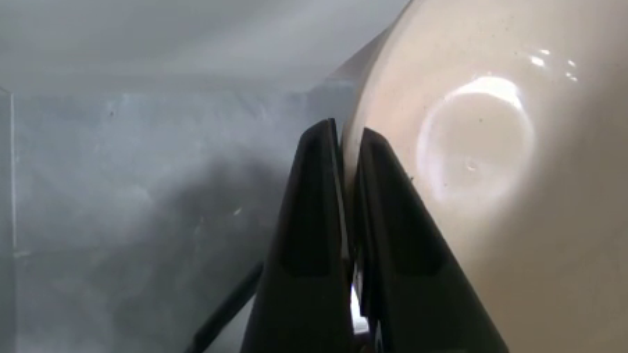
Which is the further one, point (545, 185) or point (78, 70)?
point (78, 70)

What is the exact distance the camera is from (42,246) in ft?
2.159

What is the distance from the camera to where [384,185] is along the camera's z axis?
0.095 m

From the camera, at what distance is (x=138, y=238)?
27.49 inches

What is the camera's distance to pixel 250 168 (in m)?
0.750

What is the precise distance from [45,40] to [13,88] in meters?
0.207

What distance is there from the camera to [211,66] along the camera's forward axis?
500 mm

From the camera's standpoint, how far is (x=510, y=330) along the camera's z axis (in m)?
0.160

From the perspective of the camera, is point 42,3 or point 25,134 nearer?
point 42,3

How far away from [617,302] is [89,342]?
71.4 cm

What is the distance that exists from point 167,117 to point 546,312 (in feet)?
2.126

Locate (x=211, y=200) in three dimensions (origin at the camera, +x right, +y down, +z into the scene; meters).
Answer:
(-0.165, 0.038, 0.731)

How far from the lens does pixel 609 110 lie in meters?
0.164

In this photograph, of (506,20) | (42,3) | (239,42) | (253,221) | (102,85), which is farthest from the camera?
(253,221)

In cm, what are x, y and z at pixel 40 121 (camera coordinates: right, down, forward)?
(-40.5, -8.2, 66.0)

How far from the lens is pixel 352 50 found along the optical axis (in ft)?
1.557

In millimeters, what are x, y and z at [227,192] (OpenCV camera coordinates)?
(-142, 25, 738)

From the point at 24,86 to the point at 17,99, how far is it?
0.143m

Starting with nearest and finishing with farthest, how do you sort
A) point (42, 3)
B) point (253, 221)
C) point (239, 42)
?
point (42, 3), point (239, 42), point (253, 221)

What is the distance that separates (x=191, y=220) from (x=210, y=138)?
0.135 metres

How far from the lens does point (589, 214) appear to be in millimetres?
171

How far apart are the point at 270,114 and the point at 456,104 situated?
61.6 cm

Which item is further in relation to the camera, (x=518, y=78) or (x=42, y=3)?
(x=42, y=3)
